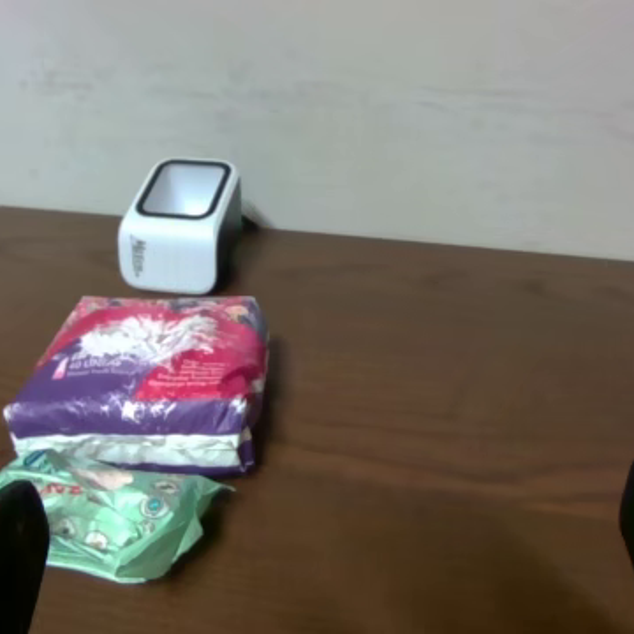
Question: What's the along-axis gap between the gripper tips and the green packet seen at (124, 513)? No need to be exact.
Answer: approx. 12 centimetres

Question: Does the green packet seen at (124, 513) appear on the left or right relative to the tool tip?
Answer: left

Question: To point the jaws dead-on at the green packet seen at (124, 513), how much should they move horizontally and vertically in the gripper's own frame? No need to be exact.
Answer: 9 centimetres to the left / 11 centimetres down

